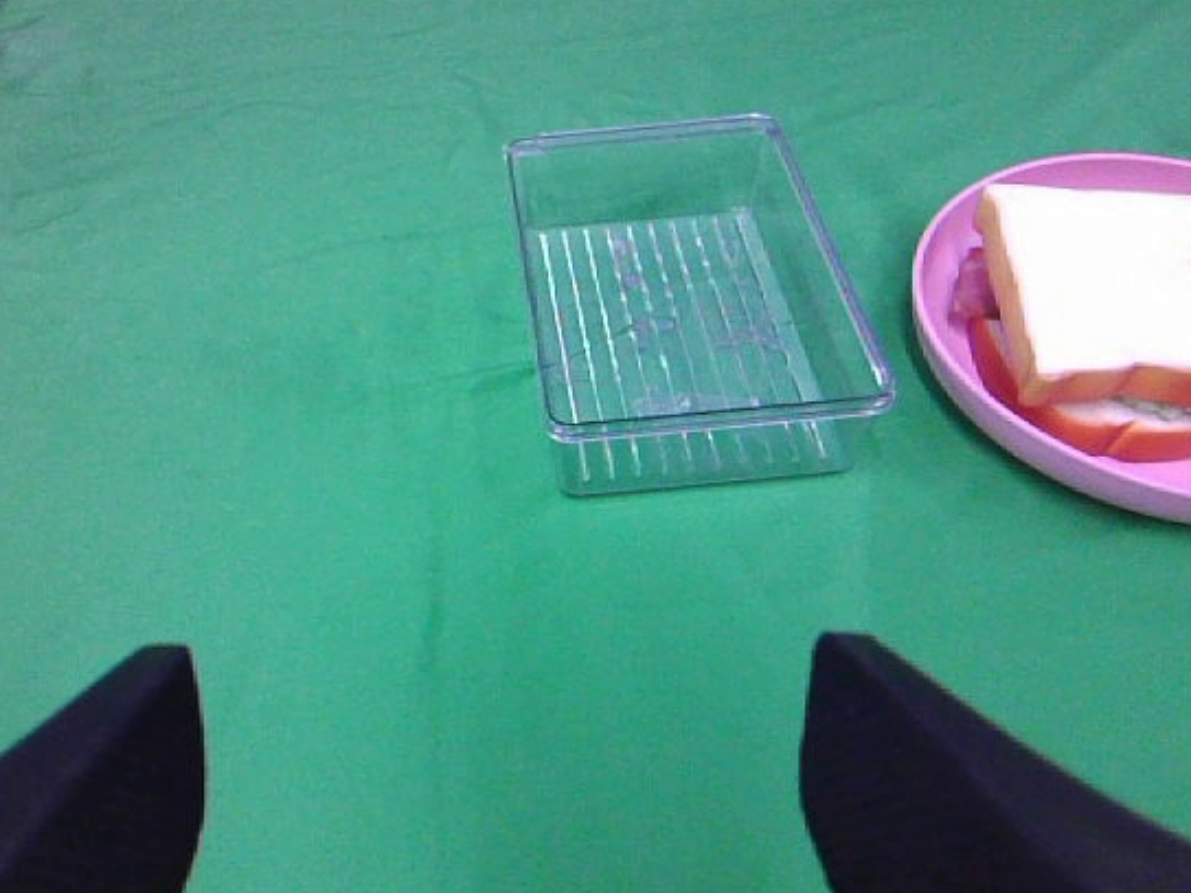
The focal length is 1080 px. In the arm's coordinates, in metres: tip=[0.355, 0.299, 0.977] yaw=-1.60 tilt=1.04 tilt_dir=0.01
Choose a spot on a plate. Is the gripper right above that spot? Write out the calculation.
Plate: pixel (1167, 490)
Spot straight below the gripper: below the image
Error right in the image ≈ 0.239 m
Error up in the image ≈ 0.182 m
Image right, in the arm's axes = (cos(yaw), sin(yaw)) = (cos(-1.60), sin(-1.60)) = (-0.029, -1.000)
Image up, in the arm's axes = (-sin(yaw), cos(yaw)) = (1.000, -0.029)
Move = error right · image right + error up · image up = 0.239 · (-0.029, -1.000) + 0.182 · (1.000, -0.029) = (0.175, -0.244) m
Target = tip + move = (0.355, 0.299) + (0.175, -0.244) = (0.530, 0.055) m
Distance to move = √(0.175² + (-0.244)²) = 0.300 m
Lined up (within 0.02 m)? 0.300 ≥ 0.02, so no
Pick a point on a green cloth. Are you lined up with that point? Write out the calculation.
Green cloth: pixel (191, 380)
Spot straight below the gripper: below the image
Error right in the image ≈ -0.148 m
Error up in the image ≈ 0.275 m
Image right, in the arm's axes = (cos(yaw), sin(yaw)) = (cos(-1.60), sin(-1.60)) = (-0.029, -1.000)
Image up, in the arm's axes = (-sin(yaw), cos(yaw)) = (1.000, -0.029)
Move = error right · image right + error up · image up = -0.148 · (-0.029, -1.000) + 0.275 · (1.000, -0.029) = (0.279, 0.140) m
Target = tip + move = (0.355, 0.299) + (0.279, 0.140) = (0.634, 0.439) m
Distance to move = √(0.279² + 0.140²) = 0.312 m
Lined up (within 0.02 m)? 0.312 ≥ 0.02, so no
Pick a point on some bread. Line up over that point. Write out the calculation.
Bread: pixel (1095, 268)
Spot straight below the gripper: below the image
Error right in the image ≈ 0.238 m
Error up in the image ≈ 0.279 m
Image right, in the arm's axes = (cos(yaw), sin(yaw)) = (cos(-1.60), sin(-1.60)) = (-0.029, -1.000)
Image up, in the arm's axes = (-sin(yaw), cos(yaw)) = (1.000, -0.029)
Move = error right · image right + error up · image up = 0.238 · (-0.029, -1.000) + 0.279 · (1.000, -0.029) = (0.272, -0.246) m
Target = tip + move = (0.355, 0.299) + (0.272, -0.246) = (0.627, 0.053) m
Distance to move = √(0.272² + (-0.246)²) = 0.367 m
Already lined up (within 0.02 m)? 0.367 ≥ 0.02, so no
